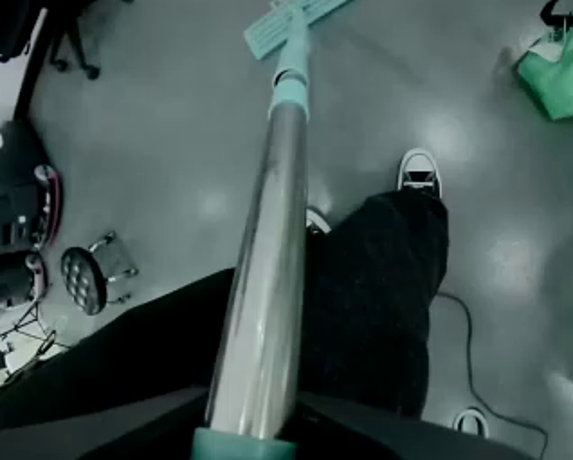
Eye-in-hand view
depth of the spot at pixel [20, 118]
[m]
1.34 m
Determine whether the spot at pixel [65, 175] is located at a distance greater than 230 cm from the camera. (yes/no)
no
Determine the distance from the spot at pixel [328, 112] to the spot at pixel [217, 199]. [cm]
46 cm
